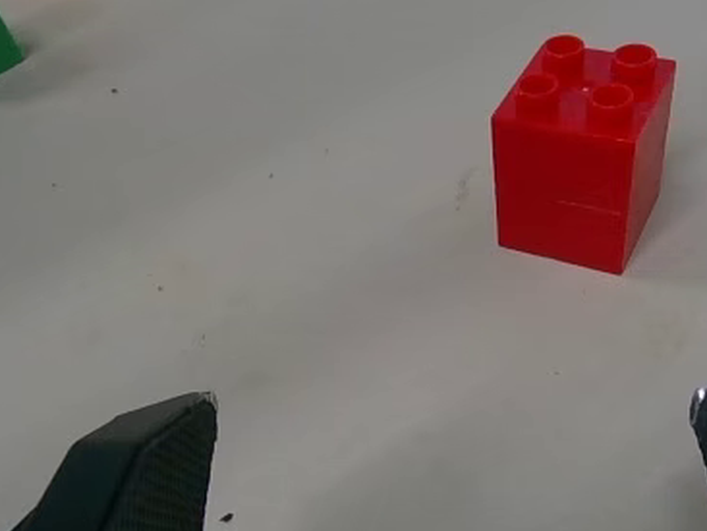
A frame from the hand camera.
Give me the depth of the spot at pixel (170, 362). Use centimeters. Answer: about 17.8 centimeters
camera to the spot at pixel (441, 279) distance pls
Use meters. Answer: about 0.180 meters
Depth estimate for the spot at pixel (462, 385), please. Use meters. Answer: about 0.157 meters
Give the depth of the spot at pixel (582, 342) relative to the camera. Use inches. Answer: about 6.3 inches
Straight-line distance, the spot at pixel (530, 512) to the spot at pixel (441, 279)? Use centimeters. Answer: about 6.5 centimeters
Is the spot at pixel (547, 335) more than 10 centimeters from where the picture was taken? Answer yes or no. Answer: yes
